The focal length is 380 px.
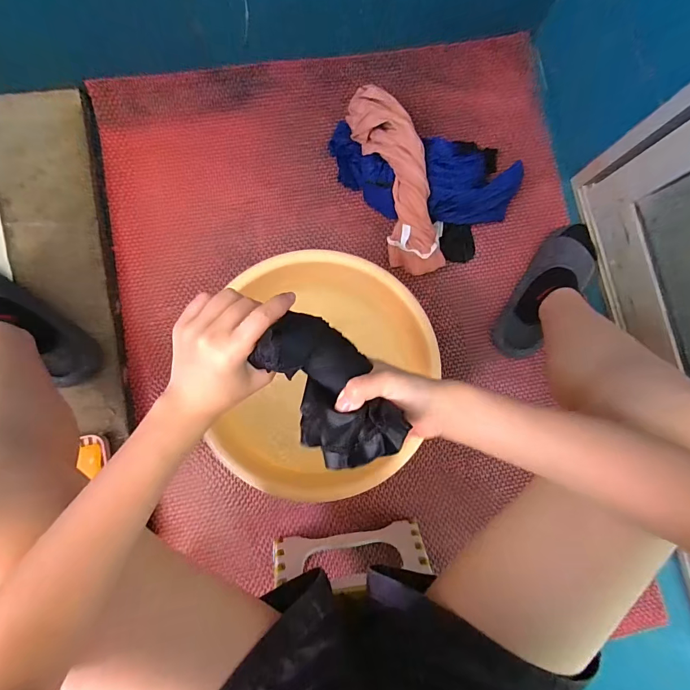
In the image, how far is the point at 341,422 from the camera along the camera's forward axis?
1.006ft

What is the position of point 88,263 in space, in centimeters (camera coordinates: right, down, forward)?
(-43.2, -13.7, 64.7)

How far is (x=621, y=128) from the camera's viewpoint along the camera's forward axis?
638 millimetres

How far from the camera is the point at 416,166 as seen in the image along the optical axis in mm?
621

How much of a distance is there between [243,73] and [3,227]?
0.50 m

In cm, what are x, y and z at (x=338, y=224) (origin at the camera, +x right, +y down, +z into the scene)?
(-1.2, -22.5, 71.6)

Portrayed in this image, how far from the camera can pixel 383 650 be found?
0.37 m

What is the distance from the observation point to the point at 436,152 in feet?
2.08

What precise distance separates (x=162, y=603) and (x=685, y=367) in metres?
0.81

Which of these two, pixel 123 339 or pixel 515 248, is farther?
pixel 515 248

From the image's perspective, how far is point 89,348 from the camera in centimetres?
60.1

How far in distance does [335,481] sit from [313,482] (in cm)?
3.2

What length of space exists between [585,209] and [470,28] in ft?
1.41

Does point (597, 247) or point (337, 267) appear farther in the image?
point (597, 247)

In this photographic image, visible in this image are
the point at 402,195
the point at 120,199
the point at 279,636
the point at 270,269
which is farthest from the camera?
the point at 120,199

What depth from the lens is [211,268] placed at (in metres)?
0.70

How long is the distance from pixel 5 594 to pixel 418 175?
2.187 feet

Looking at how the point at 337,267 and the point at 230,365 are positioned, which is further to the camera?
the point at 337,267

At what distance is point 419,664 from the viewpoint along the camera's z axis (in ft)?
1.19

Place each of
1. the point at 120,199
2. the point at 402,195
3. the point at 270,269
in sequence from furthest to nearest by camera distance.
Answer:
the point at 120,199, the point at 402,195, the point at 270,269

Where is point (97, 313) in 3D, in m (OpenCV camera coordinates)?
(-0.407, -0.053, 0.633)

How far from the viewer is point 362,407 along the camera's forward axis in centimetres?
30.9

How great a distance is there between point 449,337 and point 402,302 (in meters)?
0.17
